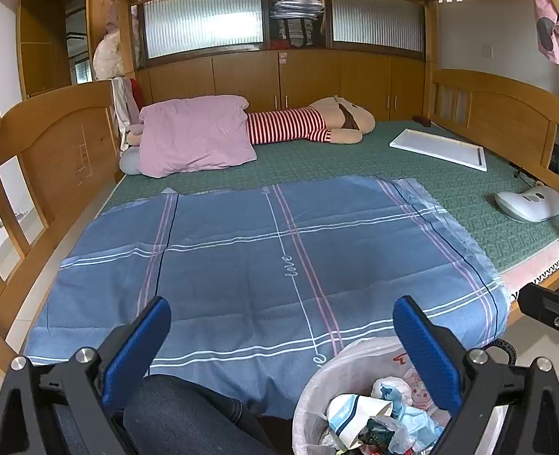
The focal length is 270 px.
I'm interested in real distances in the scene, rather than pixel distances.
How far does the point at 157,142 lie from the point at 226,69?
706 millimetres

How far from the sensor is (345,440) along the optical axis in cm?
31.6

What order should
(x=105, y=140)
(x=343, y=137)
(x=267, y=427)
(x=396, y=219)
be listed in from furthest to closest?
1. (x=343, y=137)
2. (x=105, y=140)
3. (x=396, y=219)
4. (x=267, y=427)

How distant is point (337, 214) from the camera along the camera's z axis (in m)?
0.730

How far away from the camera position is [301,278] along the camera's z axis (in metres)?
0.544

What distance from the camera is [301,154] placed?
3.769 feet

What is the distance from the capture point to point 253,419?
0.970ft

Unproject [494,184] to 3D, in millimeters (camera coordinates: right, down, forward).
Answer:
(897, -176, 865)

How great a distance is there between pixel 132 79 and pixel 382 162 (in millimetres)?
1386

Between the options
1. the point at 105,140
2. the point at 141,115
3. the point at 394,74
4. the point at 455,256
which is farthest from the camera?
the point at 394,74

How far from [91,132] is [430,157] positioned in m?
1.470

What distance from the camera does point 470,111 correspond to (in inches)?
49.03

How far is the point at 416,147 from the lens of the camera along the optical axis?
46.80 inches

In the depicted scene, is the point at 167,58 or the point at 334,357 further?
the point at 167,58

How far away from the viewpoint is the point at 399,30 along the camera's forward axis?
1.395m

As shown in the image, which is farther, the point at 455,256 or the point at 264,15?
the point at 264,15

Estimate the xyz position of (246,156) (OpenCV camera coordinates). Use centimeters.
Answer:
(-13.9, -29.5, 110.2)

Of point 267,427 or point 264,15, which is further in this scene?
point 264,15

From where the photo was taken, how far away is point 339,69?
1476 millimetres

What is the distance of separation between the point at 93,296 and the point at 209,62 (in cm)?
139.4

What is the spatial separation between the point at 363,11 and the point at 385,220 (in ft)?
5.068

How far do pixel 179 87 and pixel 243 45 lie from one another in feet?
1.516

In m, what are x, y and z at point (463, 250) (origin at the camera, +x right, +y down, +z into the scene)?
(0.454, 0.059, 0.563)
